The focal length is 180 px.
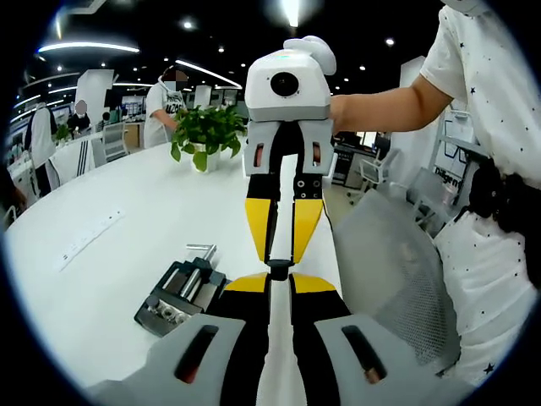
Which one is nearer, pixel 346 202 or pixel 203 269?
pixel 203 269

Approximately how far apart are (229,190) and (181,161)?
1.419 ft

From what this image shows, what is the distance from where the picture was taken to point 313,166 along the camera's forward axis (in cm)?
14.4

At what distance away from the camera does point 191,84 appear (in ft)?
15.071

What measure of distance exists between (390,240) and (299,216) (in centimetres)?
26.8

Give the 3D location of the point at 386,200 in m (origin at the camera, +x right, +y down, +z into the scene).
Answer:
(0.254, 0.010, 0.354)

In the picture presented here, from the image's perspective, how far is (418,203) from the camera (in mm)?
1389

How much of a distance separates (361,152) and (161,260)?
3.116 m

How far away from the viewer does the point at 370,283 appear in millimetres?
269

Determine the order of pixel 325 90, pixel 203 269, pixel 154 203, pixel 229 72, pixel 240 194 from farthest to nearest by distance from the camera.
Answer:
pixel 229 72 > pixel 240 194 > pixel 154 203 > pixel 203 269 > pixel 325 90

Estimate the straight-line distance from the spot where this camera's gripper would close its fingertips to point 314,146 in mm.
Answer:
115

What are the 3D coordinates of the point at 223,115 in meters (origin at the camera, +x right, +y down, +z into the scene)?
(-0.223, -0.344, 0.678)

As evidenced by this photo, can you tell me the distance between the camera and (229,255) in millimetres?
351

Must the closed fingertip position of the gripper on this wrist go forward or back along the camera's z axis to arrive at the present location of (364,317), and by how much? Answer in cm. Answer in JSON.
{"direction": "back", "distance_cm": 6.1}

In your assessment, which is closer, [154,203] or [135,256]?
[135,256]

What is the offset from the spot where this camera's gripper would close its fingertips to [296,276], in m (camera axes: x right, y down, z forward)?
(0.009, -0.008, -0.011)

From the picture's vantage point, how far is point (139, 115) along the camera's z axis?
407.6cm

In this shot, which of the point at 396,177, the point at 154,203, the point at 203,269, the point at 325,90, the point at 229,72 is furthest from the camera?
the point at 229,72

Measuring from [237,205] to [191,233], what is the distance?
0.188 meters

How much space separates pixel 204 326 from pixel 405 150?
9.526 feet

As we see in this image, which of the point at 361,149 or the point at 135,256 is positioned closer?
the point at 135,256

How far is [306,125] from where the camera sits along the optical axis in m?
0.161

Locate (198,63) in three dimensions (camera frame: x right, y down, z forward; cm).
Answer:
(-233.4, -400.1, 385.6)

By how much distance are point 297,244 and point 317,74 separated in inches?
5.29

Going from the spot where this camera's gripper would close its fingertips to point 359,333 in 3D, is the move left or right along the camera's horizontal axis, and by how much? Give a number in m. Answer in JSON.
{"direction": "right", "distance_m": 0.028}

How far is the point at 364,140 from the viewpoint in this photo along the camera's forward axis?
409.0 centimetres

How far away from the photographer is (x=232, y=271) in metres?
0.314
